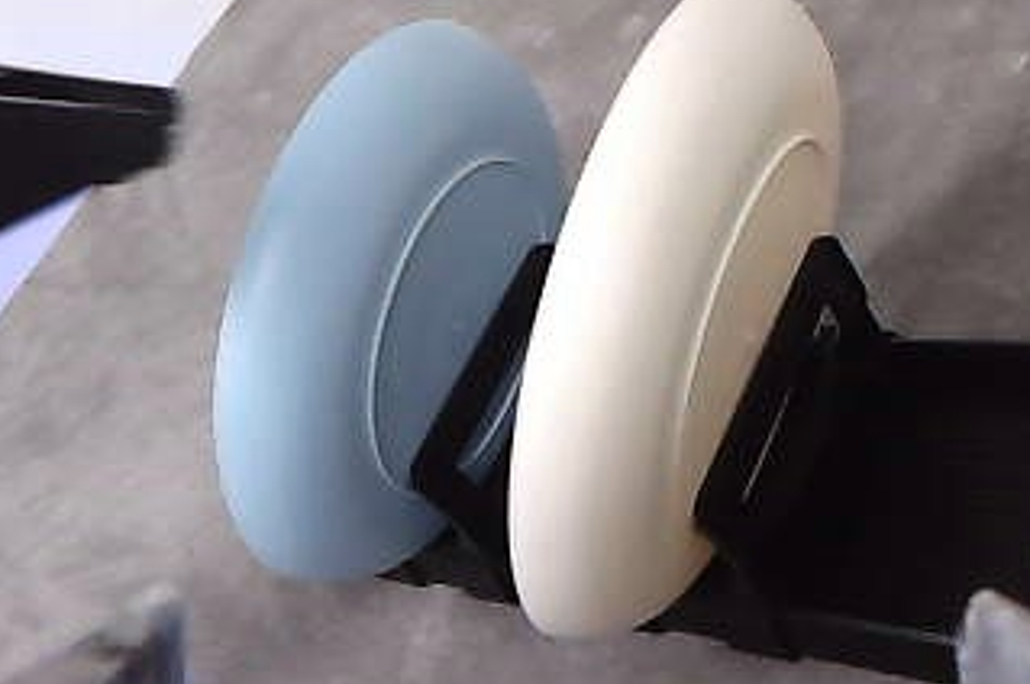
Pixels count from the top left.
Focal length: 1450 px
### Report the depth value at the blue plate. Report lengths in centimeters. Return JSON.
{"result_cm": 45.2}

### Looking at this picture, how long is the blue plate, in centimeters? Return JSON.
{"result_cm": 18.4}

